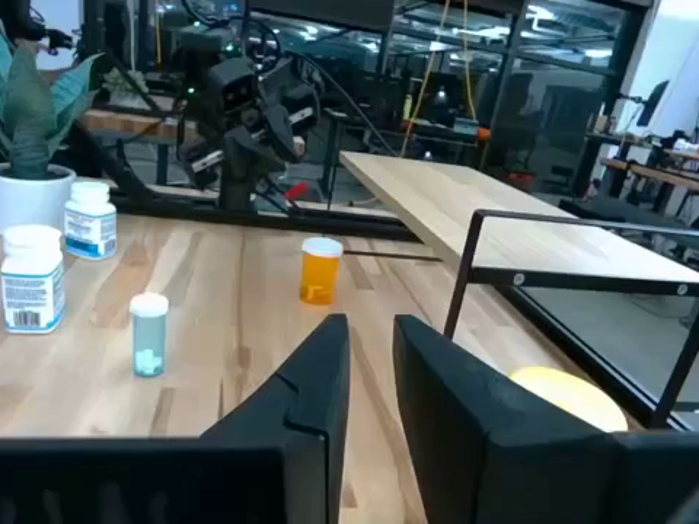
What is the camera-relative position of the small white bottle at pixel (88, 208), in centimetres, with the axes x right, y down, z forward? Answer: (-27.8, -5.7, 53.3)
